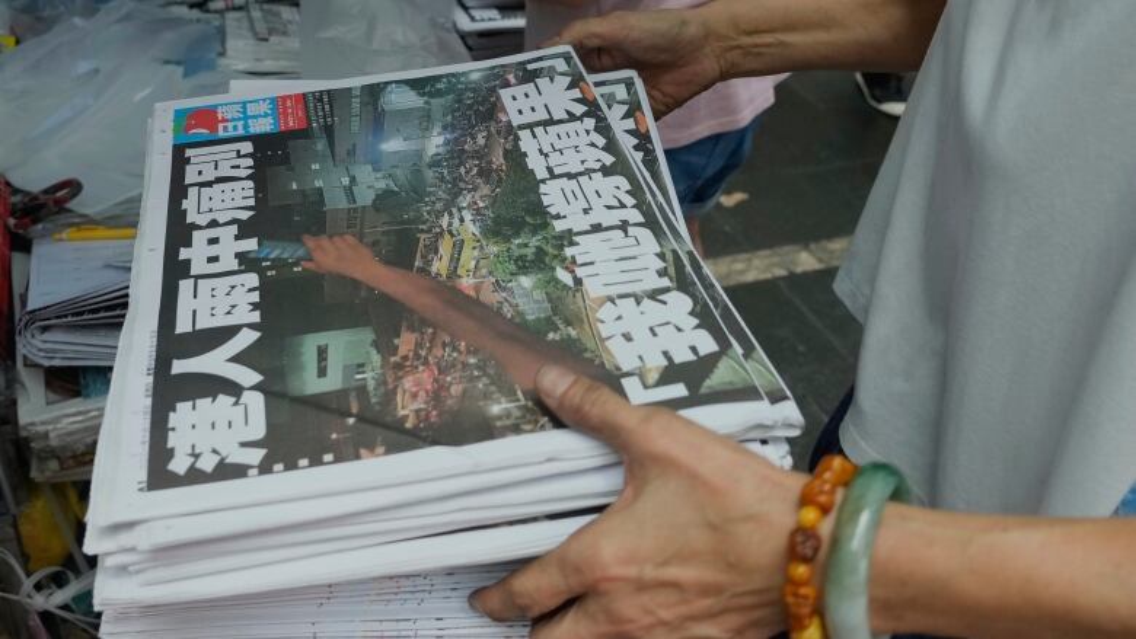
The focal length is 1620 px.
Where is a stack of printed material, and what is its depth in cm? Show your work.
Location: (58, 389)
Edges: (50, 243), (61, 479)
Span in pixels = sqrt((61 - 50)**2 + (479 - 243)**2) = 236 px
True span ~ 17.0 cm
Distance = focal length * true span / span in pixels = 1620 * 17.0 / 236 = 116.7 cm
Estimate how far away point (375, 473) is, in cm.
72.9
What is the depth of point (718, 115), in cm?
134.2
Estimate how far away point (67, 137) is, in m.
1.310
